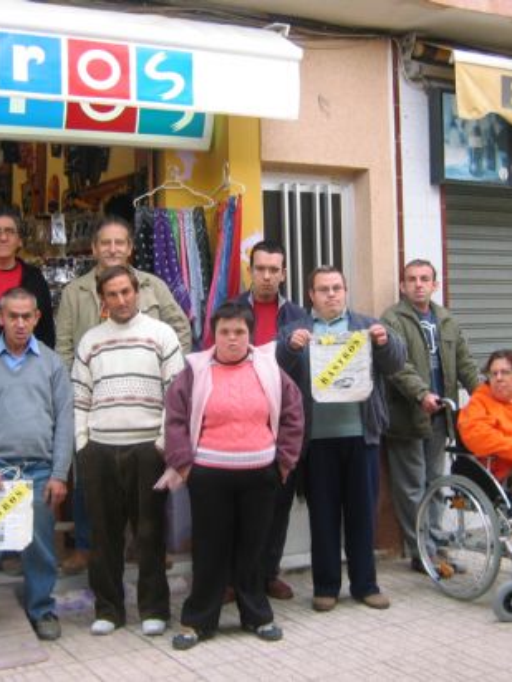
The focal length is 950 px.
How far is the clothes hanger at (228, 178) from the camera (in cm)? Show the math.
Endpoints: (227, 160), (227, 196)
Actual size ≈ 22.1 cm
Apparent size = 196 - 160 = 36 px
Distance from the camera = focal length × actual size / apparent size = 950 × 22.1 / 36 = 583.2 cm
